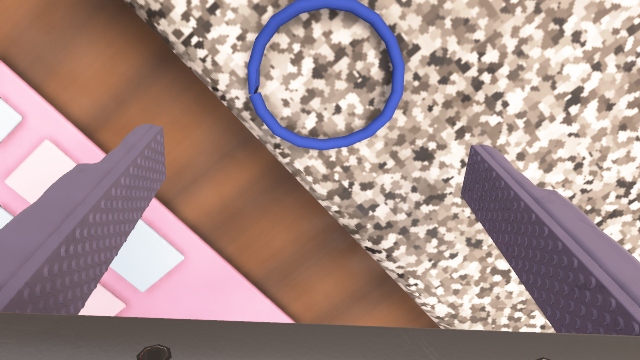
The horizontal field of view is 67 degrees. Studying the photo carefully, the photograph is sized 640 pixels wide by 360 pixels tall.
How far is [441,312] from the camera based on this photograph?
28.0 cm

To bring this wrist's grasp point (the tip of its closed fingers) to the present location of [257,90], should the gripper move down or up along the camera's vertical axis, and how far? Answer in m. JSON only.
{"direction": "up", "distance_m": 0.033}

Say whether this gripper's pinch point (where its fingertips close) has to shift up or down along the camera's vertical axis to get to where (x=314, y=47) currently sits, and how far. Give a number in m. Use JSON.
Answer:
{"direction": "up", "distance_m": 0.051}

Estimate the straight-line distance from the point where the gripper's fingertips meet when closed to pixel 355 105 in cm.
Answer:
3.8

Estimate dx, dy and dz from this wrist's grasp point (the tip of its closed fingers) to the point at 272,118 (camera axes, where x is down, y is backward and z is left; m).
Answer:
(-0.020, -0.012, 0.021)

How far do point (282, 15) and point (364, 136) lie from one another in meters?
0.065

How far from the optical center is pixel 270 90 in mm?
224

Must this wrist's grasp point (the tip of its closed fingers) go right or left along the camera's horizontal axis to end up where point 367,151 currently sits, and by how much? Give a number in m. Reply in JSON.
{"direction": "right", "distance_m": 0.024}

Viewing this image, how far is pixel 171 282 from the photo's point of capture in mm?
314

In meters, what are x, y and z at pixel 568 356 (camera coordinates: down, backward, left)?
(0.028, -0.076, -0.039)

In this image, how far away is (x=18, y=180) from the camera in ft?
0.917

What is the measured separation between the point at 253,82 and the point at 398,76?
0.210 feet

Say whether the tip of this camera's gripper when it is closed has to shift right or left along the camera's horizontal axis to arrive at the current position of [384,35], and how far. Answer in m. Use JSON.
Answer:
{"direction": "right", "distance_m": 0.029}

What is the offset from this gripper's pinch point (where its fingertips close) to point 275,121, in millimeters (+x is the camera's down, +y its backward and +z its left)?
(-19, -13, 19)

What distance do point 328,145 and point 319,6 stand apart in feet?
0.206

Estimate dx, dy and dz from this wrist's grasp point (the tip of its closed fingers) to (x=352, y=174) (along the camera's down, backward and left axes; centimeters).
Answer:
(0.5, -3.4, -1.7)

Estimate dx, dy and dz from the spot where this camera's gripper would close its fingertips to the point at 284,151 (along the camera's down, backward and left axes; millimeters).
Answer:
(-6, -30, 16)

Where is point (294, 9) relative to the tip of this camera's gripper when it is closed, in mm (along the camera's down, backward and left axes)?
(-62, 8, 10)

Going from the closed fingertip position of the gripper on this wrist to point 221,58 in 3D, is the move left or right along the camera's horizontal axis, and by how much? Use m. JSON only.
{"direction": "left", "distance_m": 0.043}

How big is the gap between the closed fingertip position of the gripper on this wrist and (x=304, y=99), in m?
0.035
